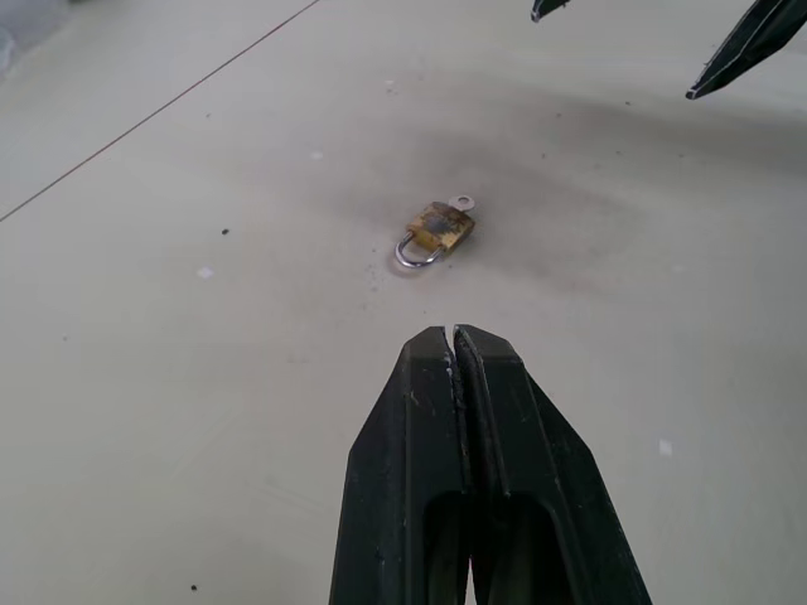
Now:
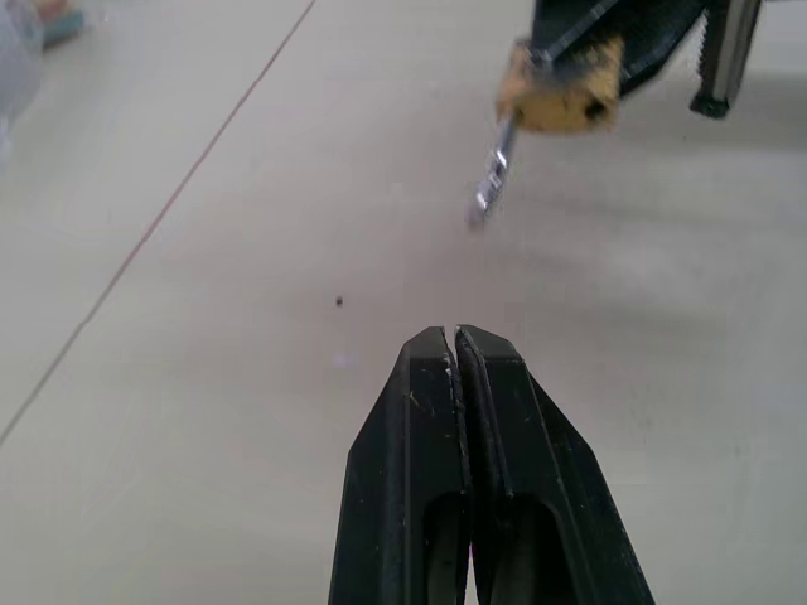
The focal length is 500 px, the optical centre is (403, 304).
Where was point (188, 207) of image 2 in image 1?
[139, 138]
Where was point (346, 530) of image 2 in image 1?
on the gripper
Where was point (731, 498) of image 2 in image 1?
hidden
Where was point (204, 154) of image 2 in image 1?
[171, 102]
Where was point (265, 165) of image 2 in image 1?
[215, 120]
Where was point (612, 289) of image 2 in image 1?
[456, 270]
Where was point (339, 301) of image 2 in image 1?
[224, 231]
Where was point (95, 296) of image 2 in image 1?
[34, 187]
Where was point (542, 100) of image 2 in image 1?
moved
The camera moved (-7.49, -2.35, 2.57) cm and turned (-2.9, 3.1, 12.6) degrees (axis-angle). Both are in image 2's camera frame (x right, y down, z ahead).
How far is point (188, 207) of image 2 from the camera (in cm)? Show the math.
Same point in image 1: (139, 138)
Lens distortion: small
Without the rotation = (139, 138) rotated by (2.9, -3.1, -12.6) degrees = (64, 172)
Shift in x = 64 - 188 = -124 px
Pixels from centre = 64 - 403 = -339 px
Depth = (focal length * move right - pixels from centre * move ahead) / shift = (500 * (-7.49) - (-339) * 2.57) / (-124) = (-3745 - (-871.23)) / (-124) = -2873.77 / (-124) = 23.2 cm
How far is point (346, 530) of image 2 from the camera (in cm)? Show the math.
Same point in image 1: it moves with the camera, so can't triangulate
Depth by eye: about 5.8 cm
